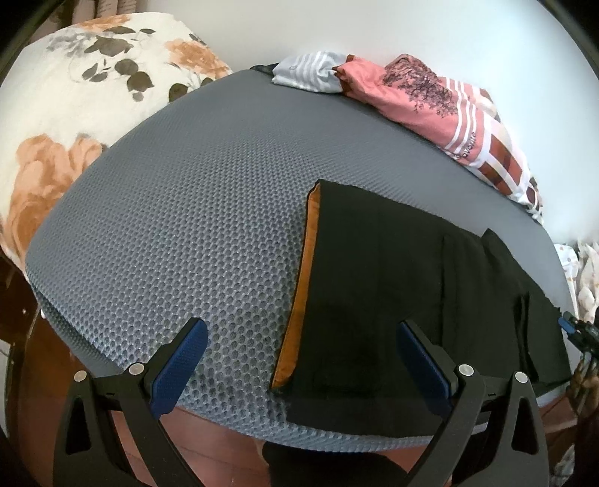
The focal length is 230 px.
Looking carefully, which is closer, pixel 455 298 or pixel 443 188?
pixel 455 298

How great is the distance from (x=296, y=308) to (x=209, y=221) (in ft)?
0.325

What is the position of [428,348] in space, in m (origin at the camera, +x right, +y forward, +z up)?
(0.053, 0.078, -0.039)

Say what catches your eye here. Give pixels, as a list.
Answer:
- floral pillow (75, 94)
- orange band (301, 285)
- grey mesh mattress (195, 225)

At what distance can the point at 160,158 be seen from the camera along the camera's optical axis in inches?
7.62

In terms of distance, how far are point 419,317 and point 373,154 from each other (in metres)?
0.240

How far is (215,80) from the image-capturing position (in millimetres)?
338

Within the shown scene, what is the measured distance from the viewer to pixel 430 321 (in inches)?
5.51

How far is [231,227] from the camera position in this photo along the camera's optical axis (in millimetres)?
172

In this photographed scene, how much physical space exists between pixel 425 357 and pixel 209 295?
12.7cm

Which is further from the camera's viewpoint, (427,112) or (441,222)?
(427,112)

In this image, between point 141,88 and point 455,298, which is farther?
point 141,88

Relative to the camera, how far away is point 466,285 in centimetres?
16.6

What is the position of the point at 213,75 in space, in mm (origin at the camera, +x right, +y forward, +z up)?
(-180, 348, 369)

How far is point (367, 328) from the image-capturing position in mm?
121

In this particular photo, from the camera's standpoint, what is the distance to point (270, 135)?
0.253 meters

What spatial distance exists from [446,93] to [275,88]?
35.7 cm

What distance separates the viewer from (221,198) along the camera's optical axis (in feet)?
0.608
